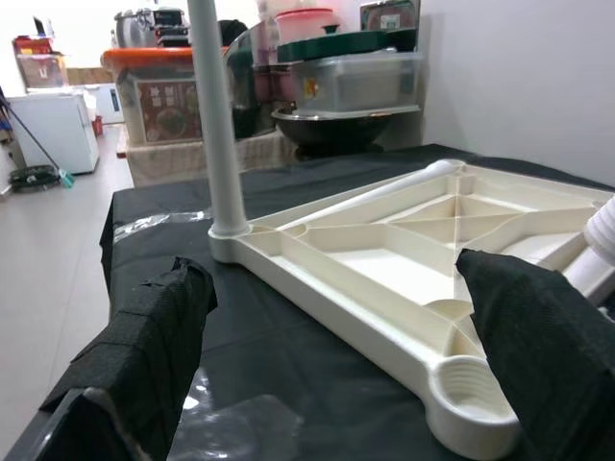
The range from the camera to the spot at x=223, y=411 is 28.4 cm.
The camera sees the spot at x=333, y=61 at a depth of 94.8 cm.
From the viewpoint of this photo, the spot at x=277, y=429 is 26.8 cm away.
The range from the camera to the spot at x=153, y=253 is 51.6 cm.
